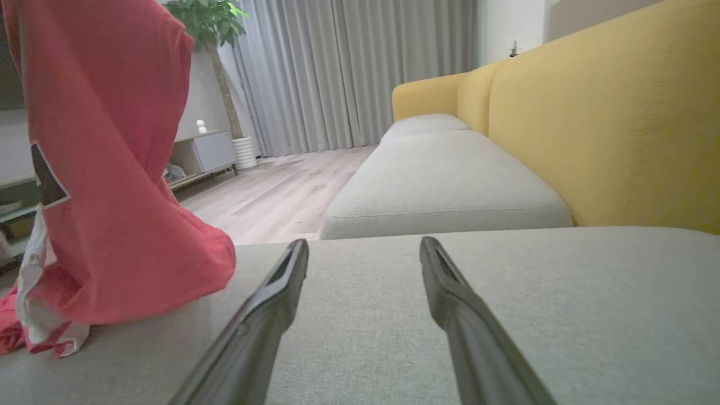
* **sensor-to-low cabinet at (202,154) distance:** 2510 millimeters.
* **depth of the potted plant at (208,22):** 2685 millimeters.
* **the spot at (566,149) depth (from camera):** 616 millimeters.
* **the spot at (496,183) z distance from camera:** 643 millimeters.
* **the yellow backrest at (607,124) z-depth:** 476 millimeters.
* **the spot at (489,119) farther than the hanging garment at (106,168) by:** 1216 millimeters.
